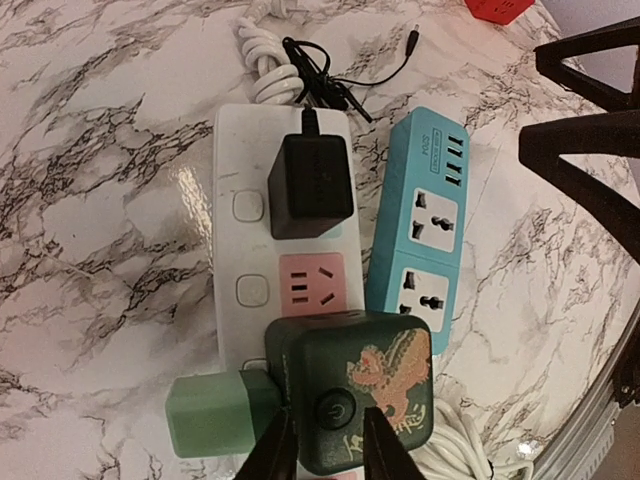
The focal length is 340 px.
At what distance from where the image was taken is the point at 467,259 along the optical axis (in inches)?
9.48

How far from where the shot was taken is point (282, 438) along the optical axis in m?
0.07

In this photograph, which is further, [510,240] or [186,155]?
[510,240]

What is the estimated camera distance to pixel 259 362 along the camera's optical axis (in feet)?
0.51

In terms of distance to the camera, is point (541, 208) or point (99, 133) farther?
point (541, 208)

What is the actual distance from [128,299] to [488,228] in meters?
0.26

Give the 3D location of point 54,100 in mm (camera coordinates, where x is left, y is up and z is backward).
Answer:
(184, 99, -162)

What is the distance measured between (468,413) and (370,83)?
0.865ft

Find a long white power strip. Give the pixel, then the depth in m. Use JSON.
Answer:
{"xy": [232, 150], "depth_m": 0.166}

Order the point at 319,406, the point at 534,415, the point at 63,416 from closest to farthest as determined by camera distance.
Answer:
the point at 319,406 → the point at 63,416 → the point at 534,415

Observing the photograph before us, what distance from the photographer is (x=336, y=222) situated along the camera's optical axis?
13.4cm

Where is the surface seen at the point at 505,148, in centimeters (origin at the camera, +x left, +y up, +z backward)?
(-16.5, 9.1, -27.3)

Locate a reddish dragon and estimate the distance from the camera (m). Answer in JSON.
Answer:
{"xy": [385, 375], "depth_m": 0.113}

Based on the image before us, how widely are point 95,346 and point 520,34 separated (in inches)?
20.88

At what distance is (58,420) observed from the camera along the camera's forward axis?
141 millimetres

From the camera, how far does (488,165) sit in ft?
0.86

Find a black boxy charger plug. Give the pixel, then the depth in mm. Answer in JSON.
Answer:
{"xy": [310, 184], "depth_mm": 125}

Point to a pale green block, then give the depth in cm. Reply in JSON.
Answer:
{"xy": [210, 415], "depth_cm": 10.7}

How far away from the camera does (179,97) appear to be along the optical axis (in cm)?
19.0

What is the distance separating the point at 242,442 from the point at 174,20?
0.879 ft

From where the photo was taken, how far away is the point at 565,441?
0.26 meters
